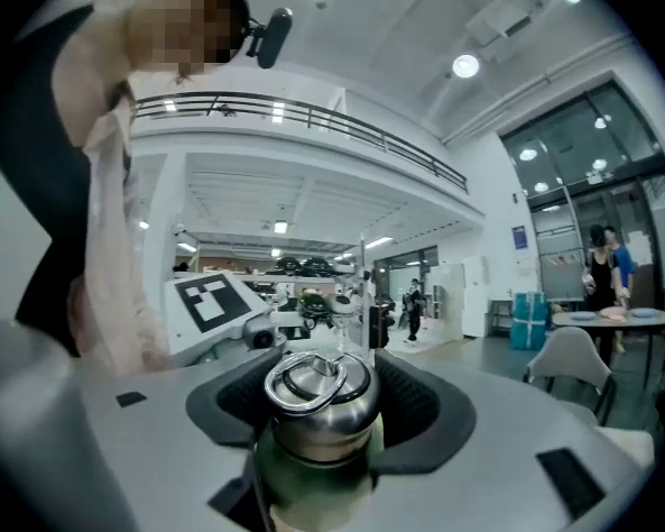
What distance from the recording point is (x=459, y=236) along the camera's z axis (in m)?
3.771

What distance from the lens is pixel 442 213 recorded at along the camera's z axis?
9.360ft

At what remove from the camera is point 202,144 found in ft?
4.196

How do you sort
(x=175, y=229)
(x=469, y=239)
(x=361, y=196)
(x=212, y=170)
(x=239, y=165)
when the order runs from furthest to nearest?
(x=469, y=239) → (x=361, y=196) → (x=212, y=170) → (x=239, y=165) → (x=175, y=229)

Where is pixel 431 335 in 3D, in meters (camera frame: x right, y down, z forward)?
(2.487, 1.731, 3.754)

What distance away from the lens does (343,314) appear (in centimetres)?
176.4

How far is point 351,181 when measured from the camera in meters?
2.056

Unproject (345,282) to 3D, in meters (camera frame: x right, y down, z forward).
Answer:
(0.145, 0.176, 1.817)

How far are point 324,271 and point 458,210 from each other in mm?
2882

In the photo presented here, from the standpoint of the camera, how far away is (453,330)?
3221 millimetres

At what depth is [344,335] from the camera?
2.321 m

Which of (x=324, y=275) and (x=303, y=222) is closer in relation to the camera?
(x=324, y=275)

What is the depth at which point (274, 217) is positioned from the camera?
360.8 cm

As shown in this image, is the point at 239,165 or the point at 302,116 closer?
the point at 239,165

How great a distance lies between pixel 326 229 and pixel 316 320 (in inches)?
128.95

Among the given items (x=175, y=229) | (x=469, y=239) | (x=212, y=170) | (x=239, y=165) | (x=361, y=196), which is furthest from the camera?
(x=469, y=239)

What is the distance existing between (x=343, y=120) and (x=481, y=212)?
3522 millimetres

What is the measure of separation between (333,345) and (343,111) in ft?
12.828

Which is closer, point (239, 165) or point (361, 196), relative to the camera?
point (239, 165)

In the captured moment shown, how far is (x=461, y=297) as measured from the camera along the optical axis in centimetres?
318.5

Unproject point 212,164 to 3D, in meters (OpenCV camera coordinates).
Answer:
(-1.353, -1.156, 1.501)

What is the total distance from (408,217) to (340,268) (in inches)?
105.54

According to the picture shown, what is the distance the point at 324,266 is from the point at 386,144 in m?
2.411
